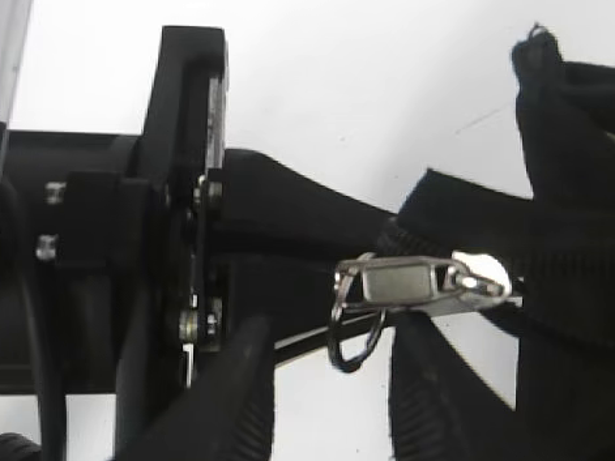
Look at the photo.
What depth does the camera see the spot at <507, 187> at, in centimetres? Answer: Approx. 31.4 centimetres
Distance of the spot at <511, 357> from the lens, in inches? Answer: Approx. 11.7 inches
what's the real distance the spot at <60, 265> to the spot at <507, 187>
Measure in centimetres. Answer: Approx. 23.0 centimetres
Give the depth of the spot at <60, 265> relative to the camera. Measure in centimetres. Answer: Approx. 14.5 centimetres
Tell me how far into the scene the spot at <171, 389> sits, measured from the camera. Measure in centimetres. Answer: Approx. 16.3 centimetres
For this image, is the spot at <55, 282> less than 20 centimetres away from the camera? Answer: Yes
